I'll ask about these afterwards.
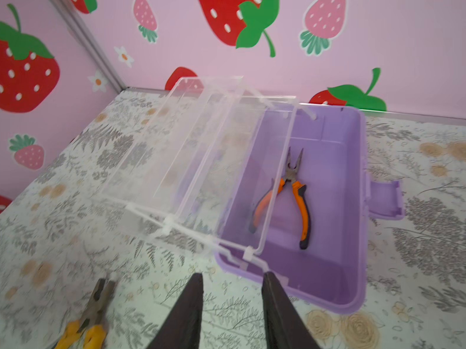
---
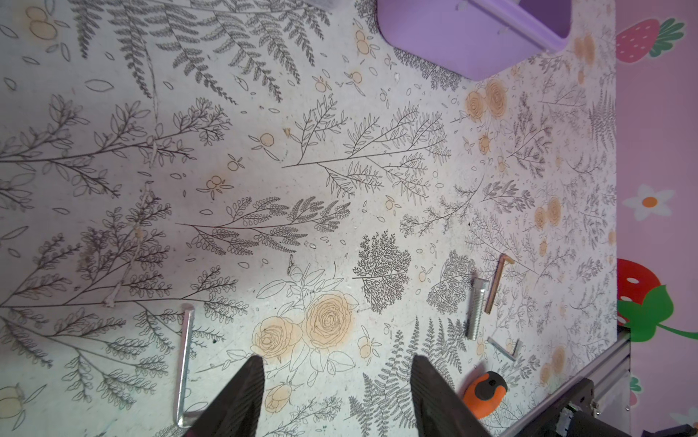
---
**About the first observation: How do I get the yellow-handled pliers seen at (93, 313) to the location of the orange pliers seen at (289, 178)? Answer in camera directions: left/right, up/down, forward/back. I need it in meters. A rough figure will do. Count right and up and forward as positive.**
0.29, 0.18, 0.06

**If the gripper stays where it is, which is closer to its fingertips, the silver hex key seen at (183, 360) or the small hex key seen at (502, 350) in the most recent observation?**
silver hex key

